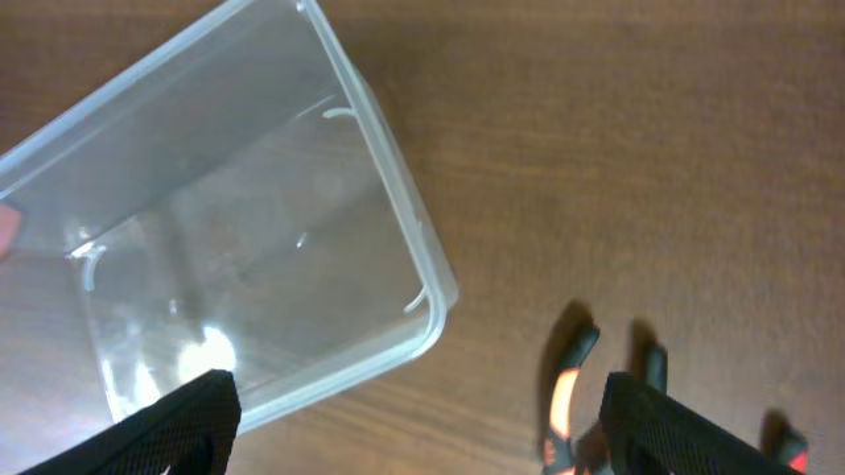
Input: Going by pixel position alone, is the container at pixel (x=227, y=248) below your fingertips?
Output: No.
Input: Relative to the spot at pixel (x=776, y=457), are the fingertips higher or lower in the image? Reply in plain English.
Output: The fingertips are higher in the image.
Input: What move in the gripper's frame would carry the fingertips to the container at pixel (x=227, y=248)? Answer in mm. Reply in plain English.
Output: It's 142mm left, 68mm down and 210mm forward.
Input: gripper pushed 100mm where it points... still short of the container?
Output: yes
